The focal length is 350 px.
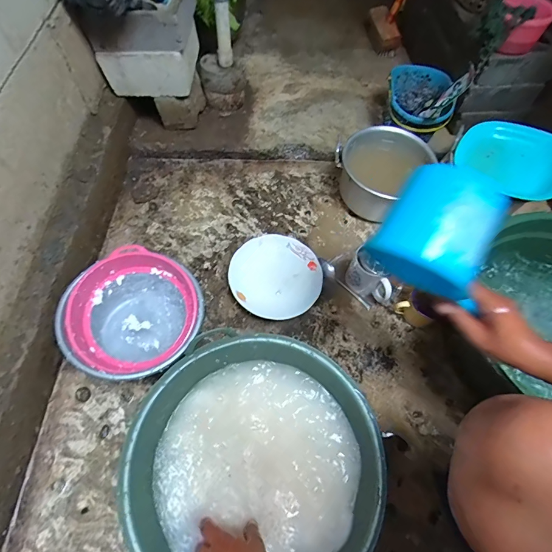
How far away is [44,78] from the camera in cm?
60.9

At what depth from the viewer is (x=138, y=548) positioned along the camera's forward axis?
17.16 inches

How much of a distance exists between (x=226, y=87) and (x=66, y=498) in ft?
3.020

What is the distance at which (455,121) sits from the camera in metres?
0.930

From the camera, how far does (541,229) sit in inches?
26.75

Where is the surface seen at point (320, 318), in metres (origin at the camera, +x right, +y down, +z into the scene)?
(0.094, 0.090, 0.734)

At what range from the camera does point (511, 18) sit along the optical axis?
74.1 cm

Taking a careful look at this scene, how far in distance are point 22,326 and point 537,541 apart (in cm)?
68.7

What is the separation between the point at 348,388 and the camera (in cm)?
54.8

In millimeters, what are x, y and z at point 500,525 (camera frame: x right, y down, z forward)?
(194, 216, 301)

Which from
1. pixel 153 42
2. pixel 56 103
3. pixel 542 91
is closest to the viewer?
pixel 56 103

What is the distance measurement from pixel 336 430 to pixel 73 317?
476 mm

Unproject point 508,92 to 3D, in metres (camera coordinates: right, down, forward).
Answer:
(0.570, -0.451, 0.853)

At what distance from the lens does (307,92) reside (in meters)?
1.042

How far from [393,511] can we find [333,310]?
367 mm

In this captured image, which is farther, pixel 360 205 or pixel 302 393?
pixel 360 205

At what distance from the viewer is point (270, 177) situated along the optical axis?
0.897 metres

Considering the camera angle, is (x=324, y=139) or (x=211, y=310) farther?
(x=324, y=139)

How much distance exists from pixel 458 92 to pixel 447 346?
1.887 ft

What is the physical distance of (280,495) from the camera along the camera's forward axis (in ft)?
1.697

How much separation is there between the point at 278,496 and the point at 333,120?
0.908m

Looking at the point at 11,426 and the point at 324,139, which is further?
the point at 324,139

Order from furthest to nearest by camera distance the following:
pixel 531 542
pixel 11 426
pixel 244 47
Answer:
pixel 244 47 → pixel 11 426 → pixel 531 542
